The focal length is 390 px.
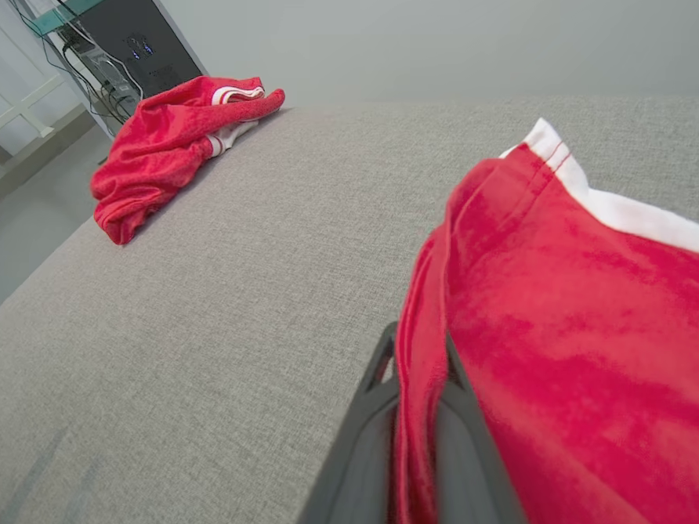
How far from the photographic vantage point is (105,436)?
0.225 meters

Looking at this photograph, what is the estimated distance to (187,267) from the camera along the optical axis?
298 mm

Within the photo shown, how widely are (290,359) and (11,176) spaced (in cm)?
199.3

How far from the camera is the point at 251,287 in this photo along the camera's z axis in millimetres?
250

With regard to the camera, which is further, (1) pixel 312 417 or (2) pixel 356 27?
(2) pixel 356 27

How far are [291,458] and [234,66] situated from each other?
2.991ft

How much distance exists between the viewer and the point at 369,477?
0.058 m

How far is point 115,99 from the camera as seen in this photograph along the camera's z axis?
5.573ft

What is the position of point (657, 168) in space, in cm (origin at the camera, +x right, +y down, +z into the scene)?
(16.2, -5.1, 18.5)

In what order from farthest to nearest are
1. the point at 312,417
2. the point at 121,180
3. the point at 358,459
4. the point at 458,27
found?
the point at 458,27 → the point at 121,180 → the point at 312,417 → the point at 358,459

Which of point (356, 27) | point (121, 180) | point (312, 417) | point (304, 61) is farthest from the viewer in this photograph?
point (304, 61)

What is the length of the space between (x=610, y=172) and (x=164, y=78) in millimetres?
1910

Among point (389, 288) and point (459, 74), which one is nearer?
point (389, 288)

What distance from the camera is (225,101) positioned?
44.2 cm

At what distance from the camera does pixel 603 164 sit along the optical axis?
0.662 feet

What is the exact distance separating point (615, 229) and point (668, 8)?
0.442m

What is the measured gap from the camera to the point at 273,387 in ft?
0.628

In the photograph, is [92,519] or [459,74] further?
[459,74]

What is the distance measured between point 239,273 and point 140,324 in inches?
2.98

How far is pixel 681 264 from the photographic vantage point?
132 mm

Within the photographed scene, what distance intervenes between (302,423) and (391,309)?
0.219 ft

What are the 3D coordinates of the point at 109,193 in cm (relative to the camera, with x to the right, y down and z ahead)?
(-20.9, -5.9, 37.8)

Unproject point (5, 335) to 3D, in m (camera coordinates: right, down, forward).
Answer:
(-0.298, 0.065, 0.369)
